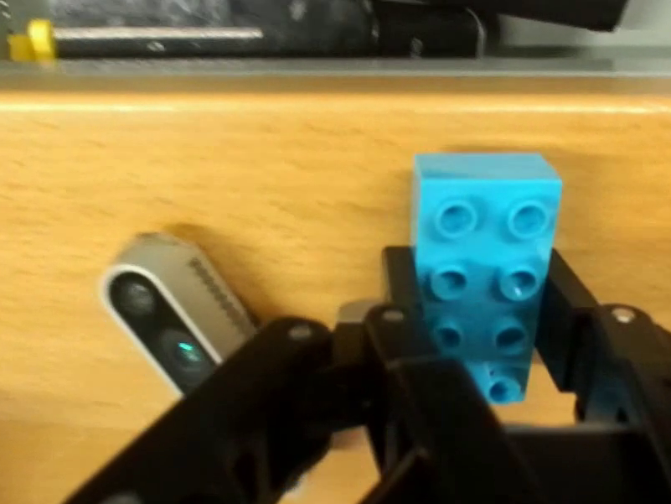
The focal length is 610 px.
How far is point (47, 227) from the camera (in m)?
0.18
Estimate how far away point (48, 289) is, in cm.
18.7
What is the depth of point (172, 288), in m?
0.15
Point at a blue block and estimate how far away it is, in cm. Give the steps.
Location: (485, 194)
Edges: (417, 274), (545, 280)
Span in the image = sqrt((545 - 417)^2 + (280 - 274)^2) = 128 px
Actual span: about 3.0 cm
Distance = focal length * actual span / span in the image = 610 * 3.0 / 128 = 14.3 cm
